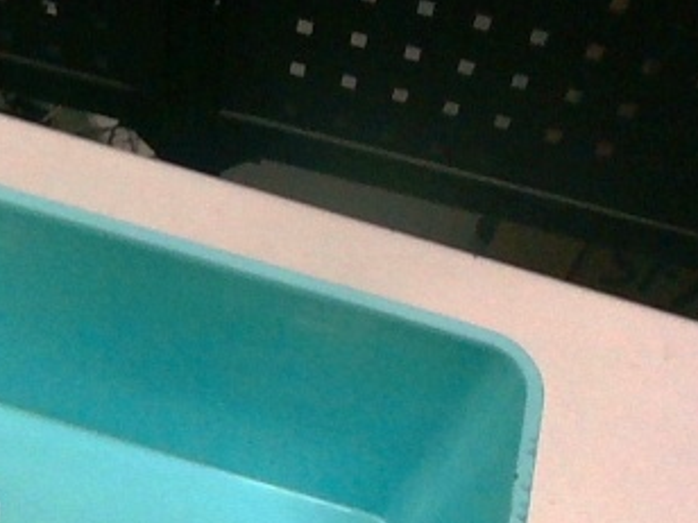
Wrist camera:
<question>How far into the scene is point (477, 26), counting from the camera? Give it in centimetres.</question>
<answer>approx. 60.3 cm</answer>
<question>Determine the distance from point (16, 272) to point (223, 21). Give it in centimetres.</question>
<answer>approx. 44.0 cm</answer>
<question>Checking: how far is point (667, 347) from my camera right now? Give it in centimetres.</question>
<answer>approx. 34.3 cm</answer>
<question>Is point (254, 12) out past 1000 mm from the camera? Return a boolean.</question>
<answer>false</answer>
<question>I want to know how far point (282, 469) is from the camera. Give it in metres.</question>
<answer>approx. 0.268 m</answer>
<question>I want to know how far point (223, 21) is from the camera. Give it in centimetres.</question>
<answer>approx. 63.2 cm</answer>
